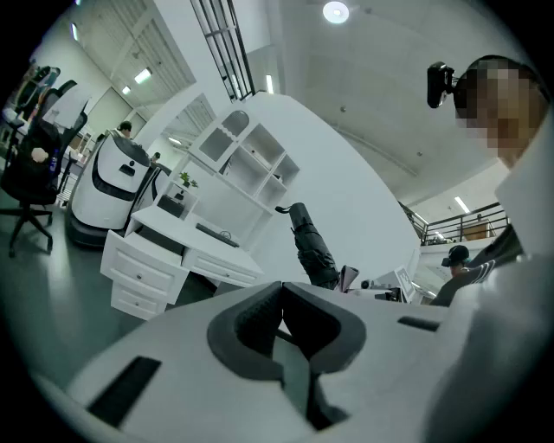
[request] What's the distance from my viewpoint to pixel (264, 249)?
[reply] Around 125.8 cm.
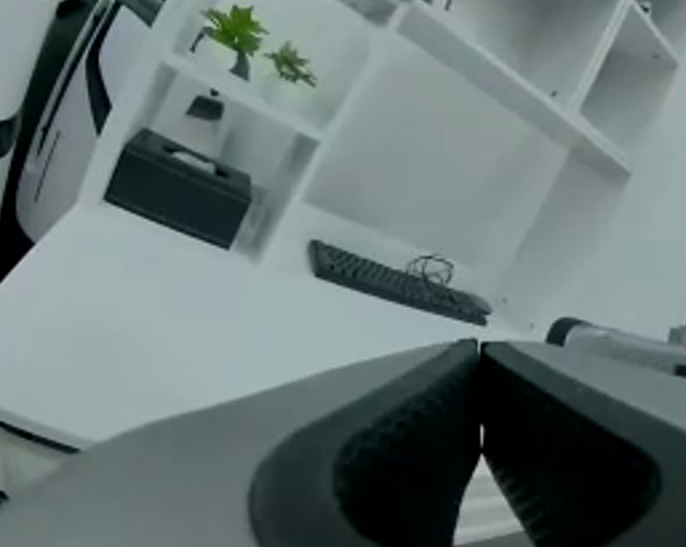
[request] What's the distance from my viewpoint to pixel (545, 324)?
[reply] Around 96.5 cm.
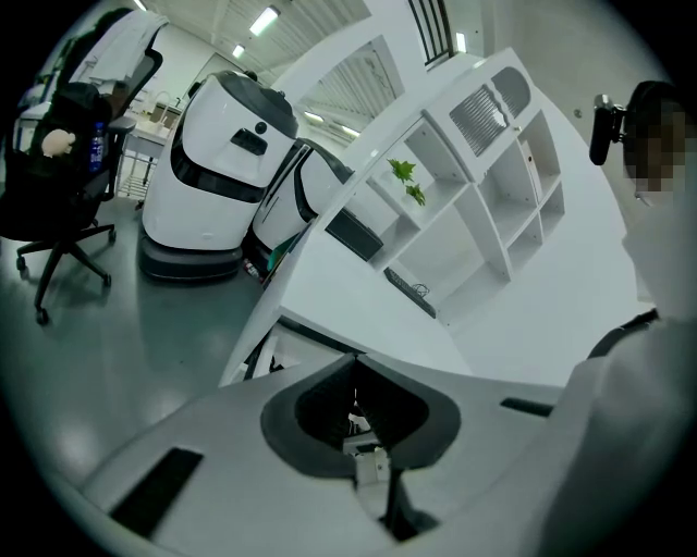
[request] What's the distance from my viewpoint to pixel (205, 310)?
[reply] Around 72.8 cm.
